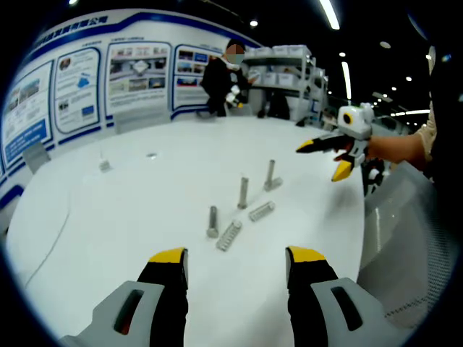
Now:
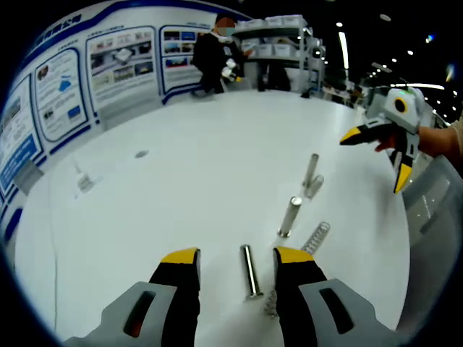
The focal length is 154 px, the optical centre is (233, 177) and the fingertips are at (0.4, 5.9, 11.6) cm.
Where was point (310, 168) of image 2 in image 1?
[269, 170]
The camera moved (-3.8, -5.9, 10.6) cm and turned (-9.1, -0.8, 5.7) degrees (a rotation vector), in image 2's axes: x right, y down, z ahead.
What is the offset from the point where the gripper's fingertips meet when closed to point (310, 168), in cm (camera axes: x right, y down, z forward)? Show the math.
Same point in image 1: (269, 170)
Lens distortion: too large to triangulate
Estimated depth ~ 21.0 cm
Right of the camera ~ 11.5 cm
Down from the camera ~ -1.3 cm
Offset = (right, down, depth) - fingertips = (11.5, -1.3, 21.0) - (0.4, 5.9, 11.6) = (11.1, -7.2, 9.4) cm
Between the fingers? no
